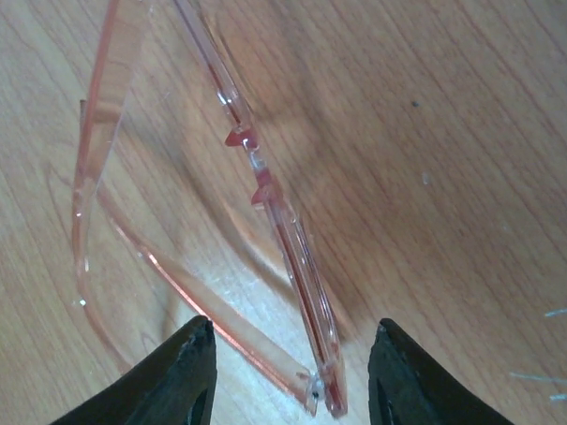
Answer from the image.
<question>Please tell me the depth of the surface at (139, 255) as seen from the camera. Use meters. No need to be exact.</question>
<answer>0.15</answer>
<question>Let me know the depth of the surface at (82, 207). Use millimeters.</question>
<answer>157</answer>
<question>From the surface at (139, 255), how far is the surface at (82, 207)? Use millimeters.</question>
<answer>33</answer>
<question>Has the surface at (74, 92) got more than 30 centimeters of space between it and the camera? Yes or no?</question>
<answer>No</answer>
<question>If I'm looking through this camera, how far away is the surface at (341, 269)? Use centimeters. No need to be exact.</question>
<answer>13</answer>
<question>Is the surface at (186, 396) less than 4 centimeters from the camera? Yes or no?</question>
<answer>No</answer>
